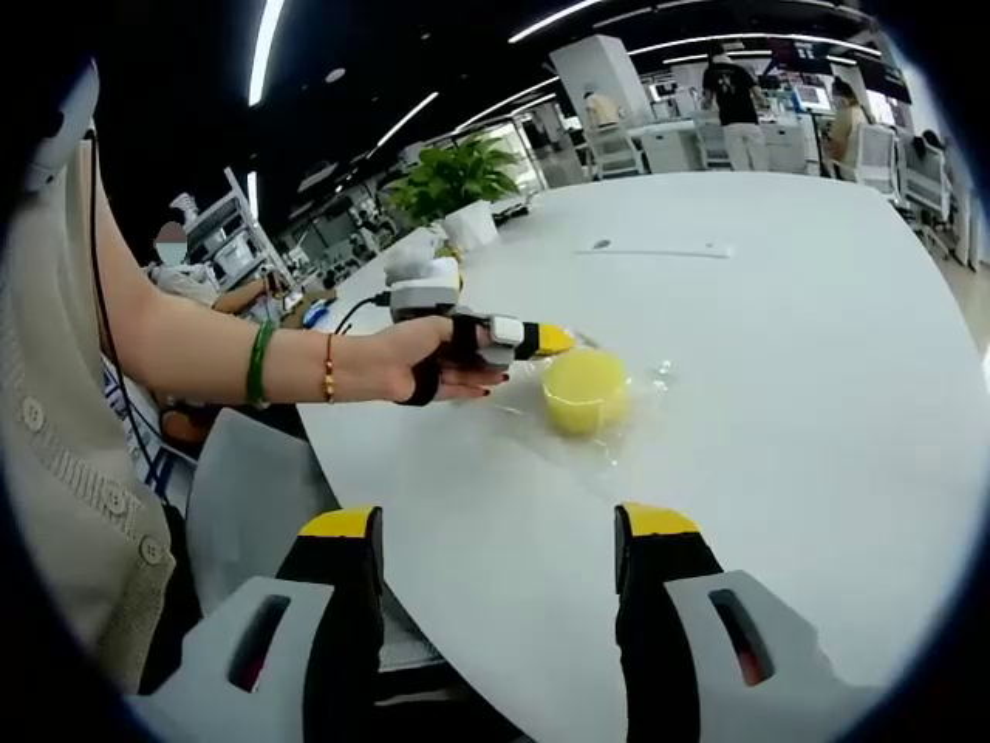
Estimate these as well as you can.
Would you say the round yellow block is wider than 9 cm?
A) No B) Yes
A
